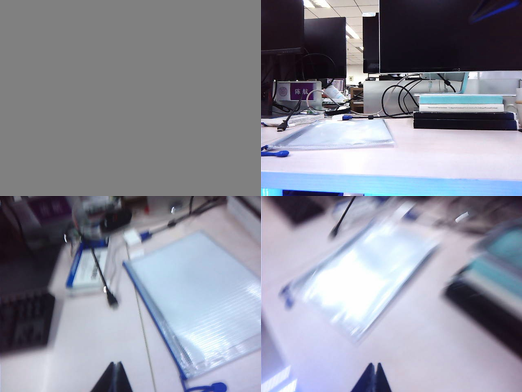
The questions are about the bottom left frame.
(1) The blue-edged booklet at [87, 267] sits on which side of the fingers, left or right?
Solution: Left
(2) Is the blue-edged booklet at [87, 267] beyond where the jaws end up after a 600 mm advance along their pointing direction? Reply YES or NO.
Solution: NO
